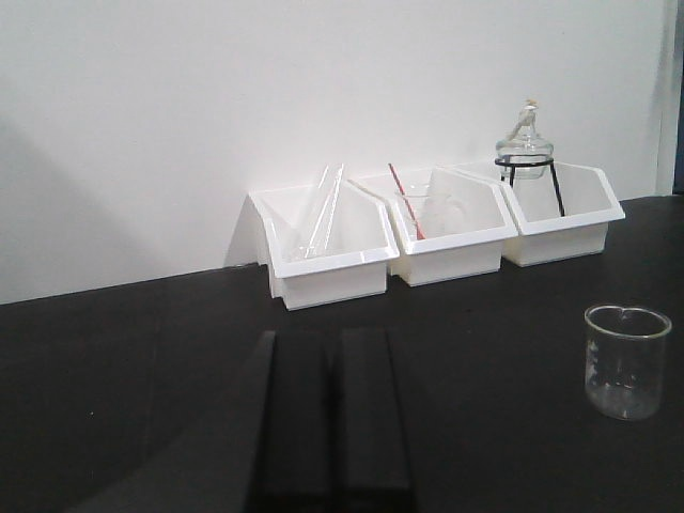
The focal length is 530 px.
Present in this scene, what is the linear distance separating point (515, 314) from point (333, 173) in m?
0.363

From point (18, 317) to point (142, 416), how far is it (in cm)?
34.0

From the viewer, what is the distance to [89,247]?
75.7cm

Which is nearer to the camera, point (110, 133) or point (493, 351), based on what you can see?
point (493, 351)

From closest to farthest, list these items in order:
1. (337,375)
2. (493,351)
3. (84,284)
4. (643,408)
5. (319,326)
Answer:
(337,375) → (643,408) → (493,351) → (319,326) → (84,284)

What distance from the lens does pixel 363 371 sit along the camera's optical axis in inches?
3.77

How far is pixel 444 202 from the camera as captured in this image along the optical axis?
80.9 centimetres

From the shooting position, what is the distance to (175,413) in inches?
17.91

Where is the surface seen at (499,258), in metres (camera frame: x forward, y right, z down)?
(0.691, 0.222, 0.034)

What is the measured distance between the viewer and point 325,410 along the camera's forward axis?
0.292 ft

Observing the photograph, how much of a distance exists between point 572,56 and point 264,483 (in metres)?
0.963

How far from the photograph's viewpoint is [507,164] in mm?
745

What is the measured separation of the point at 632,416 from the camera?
1.285ft

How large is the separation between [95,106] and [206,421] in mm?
725

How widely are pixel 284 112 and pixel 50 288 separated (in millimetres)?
419

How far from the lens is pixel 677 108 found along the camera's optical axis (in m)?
0.945

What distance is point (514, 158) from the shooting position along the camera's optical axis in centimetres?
74.0

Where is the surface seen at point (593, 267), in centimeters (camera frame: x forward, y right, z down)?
(68.6, 34.0, 4.6)

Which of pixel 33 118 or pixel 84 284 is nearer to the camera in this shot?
pixel 33 118

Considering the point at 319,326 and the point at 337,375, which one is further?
the point at 319,326

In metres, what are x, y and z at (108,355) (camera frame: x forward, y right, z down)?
(0.568, -0.236, 0.131)

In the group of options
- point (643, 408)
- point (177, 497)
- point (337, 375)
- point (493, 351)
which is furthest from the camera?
point (493, 351)

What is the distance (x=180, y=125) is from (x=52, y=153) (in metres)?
0.170
